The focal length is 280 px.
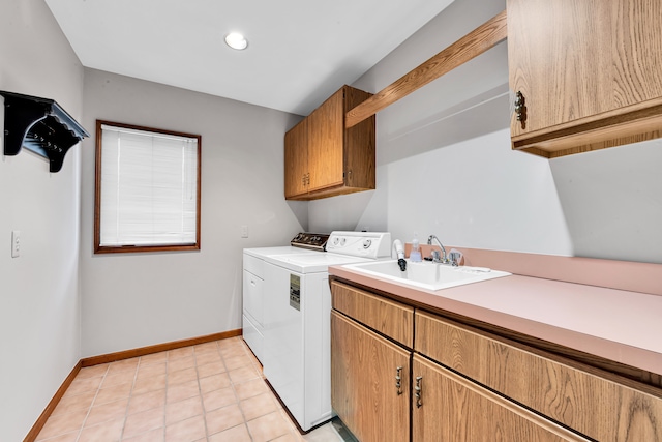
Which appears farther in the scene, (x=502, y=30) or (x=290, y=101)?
(x=290, y=101)

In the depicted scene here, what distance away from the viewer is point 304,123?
2.64 m

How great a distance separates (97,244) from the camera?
7.43 feet

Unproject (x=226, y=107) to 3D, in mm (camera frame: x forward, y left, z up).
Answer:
(2795, 1055, 1143)

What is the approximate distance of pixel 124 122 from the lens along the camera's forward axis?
2377 millimetres

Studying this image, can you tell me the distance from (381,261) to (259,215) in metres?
1.68

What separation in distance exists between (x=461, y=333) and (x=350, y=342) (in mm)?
658

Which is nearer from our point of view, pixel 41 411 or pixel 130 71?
pixel 41 411

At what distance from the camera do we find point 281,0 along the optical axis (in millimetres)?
1570

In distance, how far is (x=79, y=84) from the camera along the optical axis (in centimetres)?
214

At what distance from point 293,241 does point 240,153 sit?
3.50ft

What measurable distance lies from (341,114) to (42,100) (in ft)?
5.32

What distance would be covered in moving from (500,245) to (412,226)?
574 millimetres

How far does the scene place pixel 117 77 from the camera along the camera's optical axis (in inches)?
92.3

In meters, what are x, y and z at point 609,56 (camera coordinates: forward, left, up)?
(0.79, -0.79, 0.47)

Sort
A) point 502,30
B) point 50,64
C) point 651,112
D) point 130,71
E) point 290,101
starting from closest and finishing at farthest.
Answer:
point 651,112, point 502,30, point 50,64, point 130,71, point 290,101

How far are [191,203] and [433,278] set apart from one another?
225 centimetres

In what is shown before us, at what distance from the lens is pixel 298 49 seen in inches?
78.8

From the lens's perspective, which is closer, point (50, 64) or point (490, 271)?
point (490, 271)

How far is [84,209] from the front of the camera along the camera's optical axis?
2225 millimetres

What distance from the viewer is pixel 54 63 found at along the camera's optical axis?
1.71 metres

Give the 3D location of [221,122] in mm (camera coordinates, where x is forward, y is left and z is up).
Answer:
(2775, 1089, 980)

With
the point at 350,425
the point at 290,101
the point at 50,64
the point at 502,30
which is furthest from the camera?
the point at 290,101
